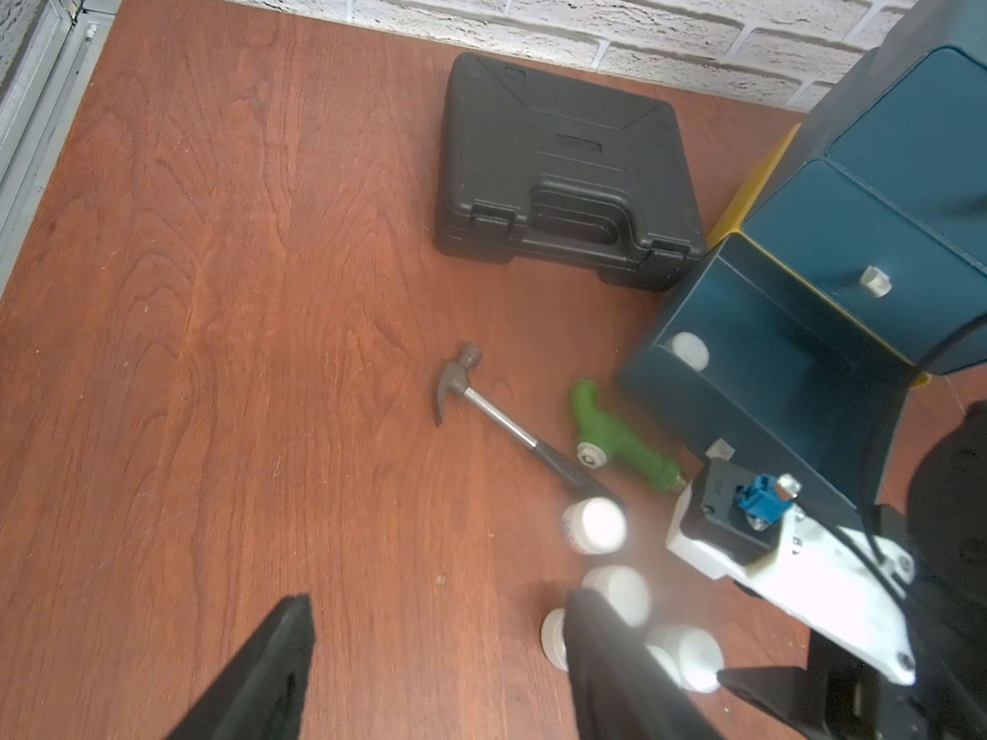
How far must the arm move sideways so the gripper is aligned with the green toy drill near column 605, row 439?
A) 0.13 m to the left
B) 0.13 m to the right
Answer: B)
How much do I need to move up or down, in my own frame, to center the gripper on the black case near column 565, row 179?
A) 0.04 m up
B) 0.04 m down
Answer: A)
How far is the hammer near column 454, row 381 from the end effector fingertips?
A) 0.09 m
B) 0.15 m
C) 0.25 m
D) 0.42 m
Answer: C)
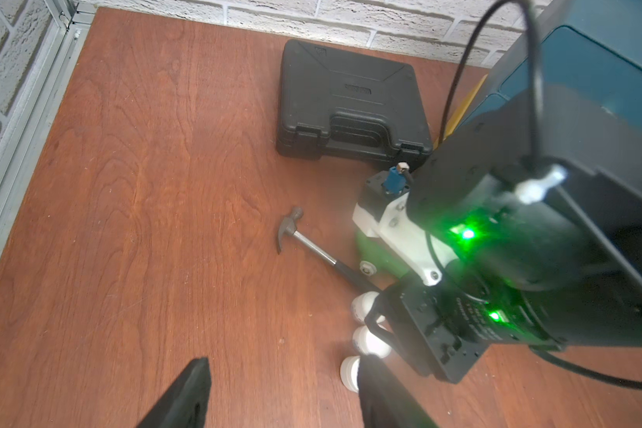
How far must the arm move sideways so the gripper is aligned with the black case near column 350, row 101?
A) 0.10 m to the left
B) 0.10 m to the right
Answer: B)
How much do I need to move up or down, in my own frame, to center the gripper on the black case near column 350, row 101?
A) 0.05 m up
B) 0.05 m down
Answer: A)
